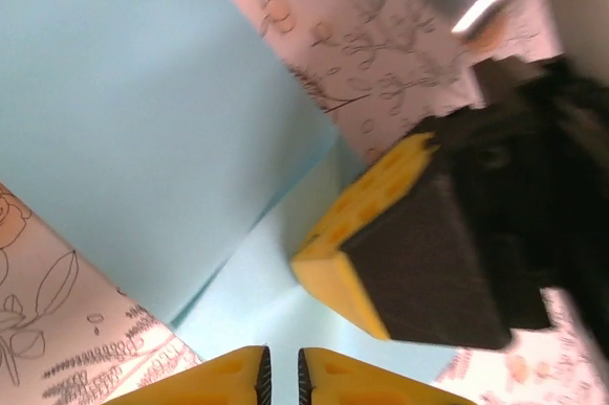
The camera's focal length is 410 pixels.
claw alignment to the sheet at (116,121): left: 5.3 centimetres, then up: 4.2 centimetres
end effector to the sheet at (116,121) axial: 6.1 centimetres
